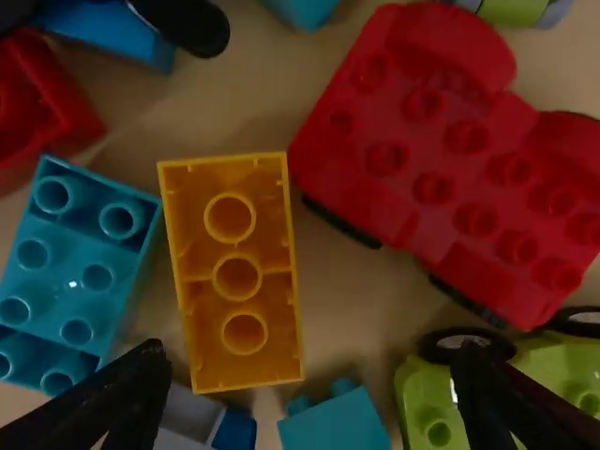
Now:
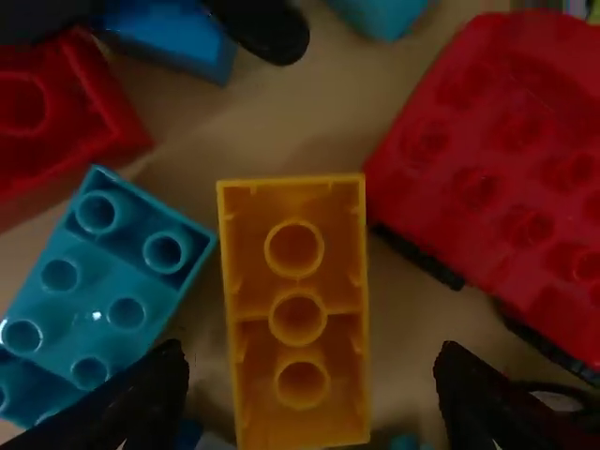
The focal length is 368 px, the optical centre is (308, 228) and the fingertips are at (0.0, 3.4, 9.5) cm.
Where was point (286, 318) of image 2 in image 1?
[228, 278]
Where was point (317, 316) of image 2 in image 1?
[255, 276]
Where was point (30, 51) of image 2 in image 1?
out of view
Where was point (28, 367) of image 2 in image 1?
[24, 338]
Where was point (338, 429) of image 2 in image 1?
[280, 370]
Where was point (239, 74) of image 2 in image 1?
[178, 64]
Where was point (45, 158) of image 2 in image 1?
[5, 149]
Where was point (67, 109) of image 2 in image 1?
[21, 103]
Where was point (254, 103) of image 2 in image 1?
[193, 91]
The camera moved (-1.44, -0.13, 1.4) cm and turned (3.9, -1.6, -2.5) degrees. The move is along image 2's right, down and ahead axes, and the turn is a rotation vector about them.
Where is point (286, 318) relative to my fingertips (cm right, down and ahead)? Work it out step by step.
Same point in image 1: (228, 278)
Lens distortion: small
With the camera's turn undone = (228, 278) rotated by (-3.9, 1.6, 2.5) degrees = (235, 300)
Shift in x = 235 − 286 = -51 px
Pixels from centre = 235 − 308 = -73 px
Depth = (focal length × move right − pixels from centre × move ahead) / shift = (368 × (-1.44) − (-73) × 1.4) / (-51) = (-529.92 − (-102.2)) / (-51) = -427.72 / (-51) = 8.4 cm
Right of the camera = (x − centre x) × depth / focal length = (286 − 308) × 8.4 / 368 = -0.5 cm
Down from the camera = (y − centre y) × depth / focal length = (318 − 228) × 8.4 / 368 = 2.1 cm
From the fingertips = (right, down, depth) − fingertips = (-0.5, 2.1, 8.4) − (0.0, 3.4, 9.5) = (-0.5, -1.3, -1.1) cm
If I closed now, would that point be between the fingertips? maybe
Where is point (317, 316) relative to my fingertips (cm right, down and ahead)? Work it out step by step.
Same point in image 1: (255, 276)
Lens distortion: small
With the camera's turn undone = (255, 276) rotated by (-3.9, 1.6, 2.5) degrees = (262, 299)
Shift in x = 262 − 317 = -55 px
Pixels from centre = 262 − 308 = -46 px
Depth = (focal length × move right − pixels from centre × move ahead) / shift = (368 × (-1.44) − (-46) × 1.4) / (-55) = (-529.92 − (-64.4)) / (-55) = -465.52 / (-55) = 8.5 cm
Right of the camera = (x − centre x) × depth / focal length = (317 − 308) × 8.5 / 368 = 0.2 cm
Down from the camera = (y − centre y) × depth / focal length = (316 − 228) × 8.5 / 368 = 2.0 cm
From the fingertips = (right, down, depth) − fingertips = (0.2, 2.0, 8.5) − (0.0, 3.4, 9.5) = (0.2, -1.4, -1.0) cm
If I closed now, would that point be between the fingertips? maybe
